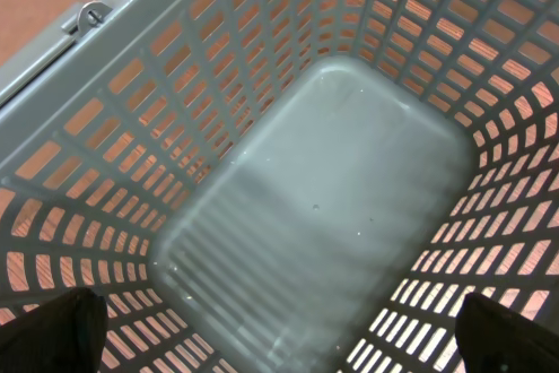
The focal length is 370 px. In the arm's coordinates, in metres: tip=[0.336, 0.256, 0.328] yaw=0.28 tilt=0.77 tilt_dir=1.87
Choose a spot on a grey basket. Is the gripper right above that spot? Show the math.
Grey basket: pixel (436, 88)
Going straight down, the gripper lands at: (277, 300)
Gap right in the image ≈ 0.158 m
Gap up in the image ≈ 0.204 m
Image right, in the arm's axes = (cos(yaw), sin(yaw)) = (cos(0.28), sin(0.28)) = (0.961, 0.276)
Image up, in the arm's axes = (-sin(yaw), cos(yaw)) = (-0.276, 0.961)
Move = gap right × image right + gap up × image up = 0.158 × (0.961, 0.276) + 0.204 × (-0.276, 0.961) = (0.096, 0.240) m
New position = tip + move = (0.336, 0.256) + (0.096, 0.240) = (0.432, 0.496) m
Length of the move = √(0.096² + 0.240²) = 0.258 m
Lined up (within 0.02 m)? 0.258 ≥ 0.02, so no
